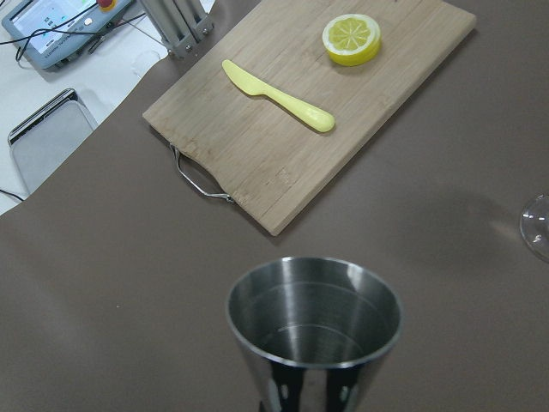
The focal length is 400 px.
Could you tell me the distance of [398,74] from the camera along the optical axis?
431 mm

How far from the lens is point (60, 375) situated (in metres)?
0.413

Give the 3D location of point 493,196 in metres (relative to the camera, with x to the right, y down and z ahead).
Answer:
(0.206, -0.011, 0.375)

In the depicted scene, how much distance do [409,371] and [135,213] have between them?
33.1 centimetres

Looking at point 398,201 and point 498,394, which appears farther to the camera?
point 398,201

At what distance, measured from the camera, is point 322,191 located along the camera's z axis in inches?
16.47

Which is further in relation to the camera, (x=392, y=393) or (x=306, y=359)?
(x=392, y=393)

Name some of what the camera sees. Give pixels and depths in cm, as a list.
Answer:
- jigger [315, 326]: 18.8 cm

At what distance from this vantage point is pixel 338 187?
0.416m

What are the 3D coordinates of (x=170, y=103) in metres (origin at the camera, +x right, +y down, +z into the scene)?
(-0.129, -0.129, 0.492)

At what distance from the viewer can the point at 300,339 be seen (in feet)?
0.620

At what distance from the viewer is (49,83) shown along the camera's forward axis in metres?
0.746

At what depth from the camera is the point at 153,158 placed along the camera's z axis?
1.600 feet

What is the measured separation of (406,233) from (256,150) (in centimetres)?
17.8

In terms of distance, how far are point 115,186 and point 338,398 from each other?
1.353ft

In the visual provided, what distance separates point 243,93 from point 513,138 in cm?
29.1

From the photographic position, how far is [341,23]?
17.63 inches
